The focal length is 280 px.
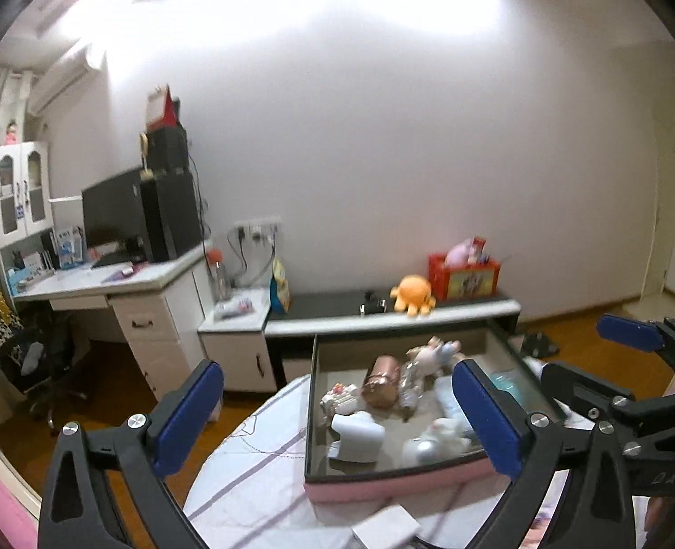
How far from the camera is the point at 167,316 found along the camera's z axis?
2.800 feet

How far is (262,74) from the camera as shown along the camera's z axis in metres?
1.038

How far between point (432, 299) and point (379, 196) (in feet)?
1.756

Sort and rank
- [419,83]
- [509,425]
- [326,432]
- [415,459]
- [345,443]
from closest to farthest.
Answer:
[509,425]
[415,459]
[345,443]
[326,432]
[419,83]

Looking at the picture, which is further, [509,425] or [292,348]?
[292,348]

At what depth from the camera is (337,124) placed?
1147 millimetres

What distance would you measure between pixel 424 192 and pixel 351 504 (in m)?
1.304

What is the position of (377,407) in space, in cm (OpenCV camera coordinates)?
(5.0, 16.4, 31.4)

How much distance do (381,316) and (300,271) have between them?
18.99 inches

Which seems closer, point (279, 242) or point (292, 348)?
point (292, 348)

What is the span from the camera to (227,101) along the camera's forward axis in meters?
1.071

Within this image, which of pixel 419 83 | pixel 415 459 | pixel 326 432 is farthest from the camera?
pixel 419 83

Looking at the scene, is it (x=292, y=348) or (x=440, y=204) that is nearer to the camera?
(x=292, y=348)

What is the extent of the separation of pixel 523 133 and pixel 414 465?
1.678 m

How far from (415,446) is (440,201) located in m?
1.272

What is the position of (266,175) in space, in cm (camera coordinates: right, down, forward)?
(-33.3, -46.4, 121.4)

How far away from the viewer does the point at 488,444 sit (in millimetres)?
69

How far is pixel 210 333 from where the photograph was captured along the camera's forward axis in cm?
104.3

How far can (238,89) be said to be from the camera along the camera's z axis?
1.056 m

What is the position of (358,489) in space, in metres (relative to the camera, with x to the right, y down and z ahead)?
(0.019, 0.186, 0.188)

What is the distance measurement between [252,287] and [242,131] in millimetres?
787

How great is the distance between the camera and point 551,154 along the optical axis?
46.71 inches

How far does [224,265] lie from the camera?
4.392 ft
